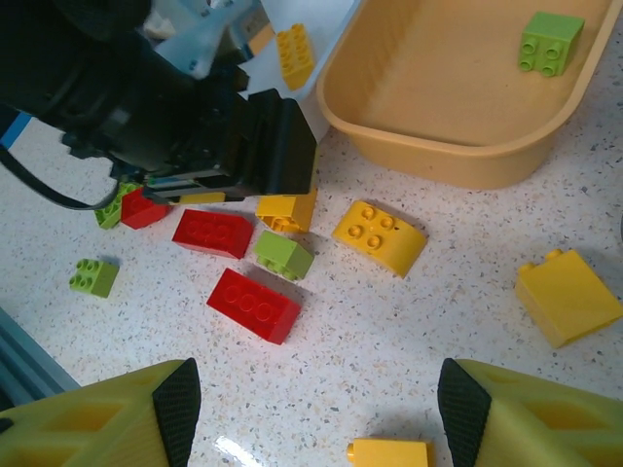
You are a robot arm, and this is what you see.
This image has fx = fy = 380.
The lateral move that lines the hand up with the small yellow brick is thirty-eight millimetres to the right.
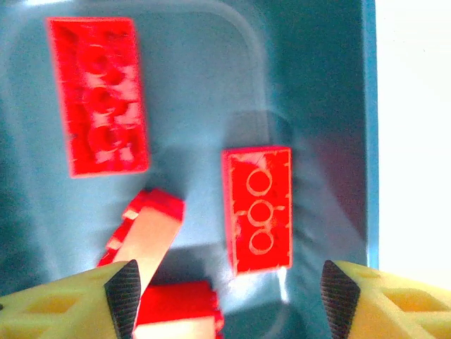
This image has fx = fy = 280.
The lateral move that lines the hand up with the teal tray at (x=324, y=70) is thirty-eight millimetres to the right.
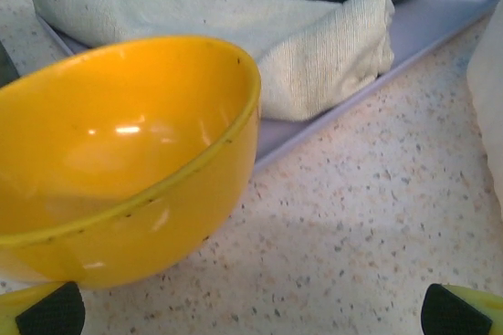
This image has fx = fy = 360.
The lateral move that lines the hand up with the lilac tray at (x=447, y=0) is one hundred fifty-four millimetres to the right.
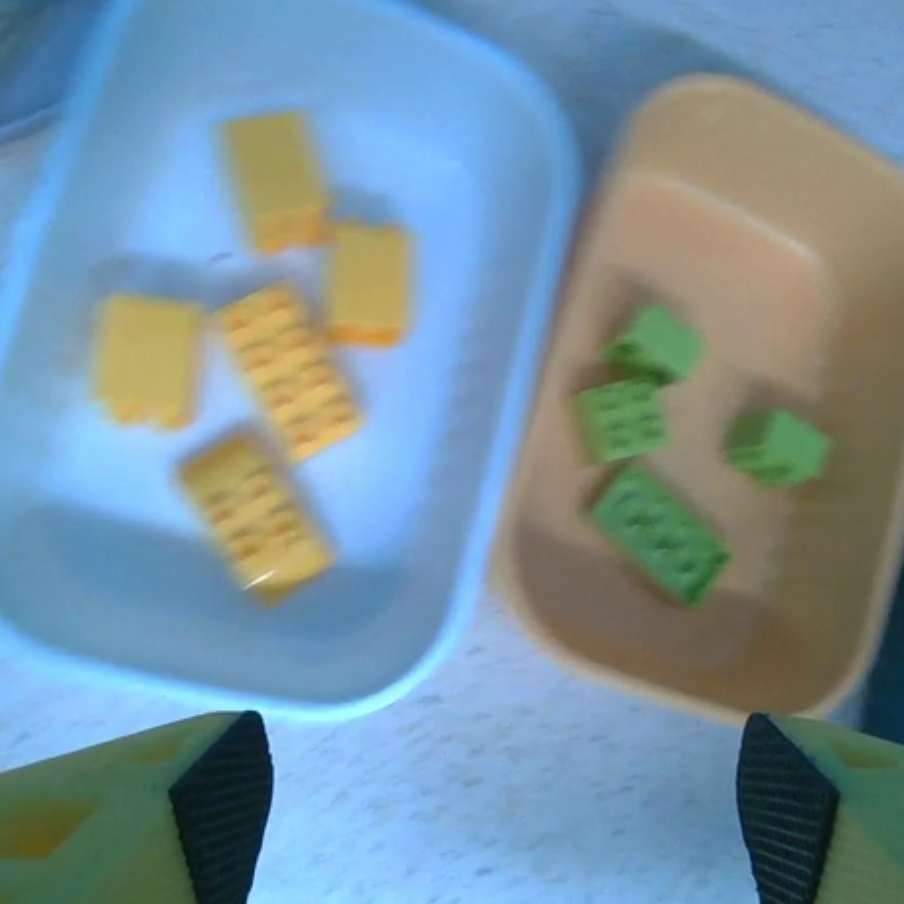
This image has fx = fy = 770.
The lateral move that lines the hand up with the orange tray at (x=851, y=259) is one hundred sixty-two millimetres to the right.
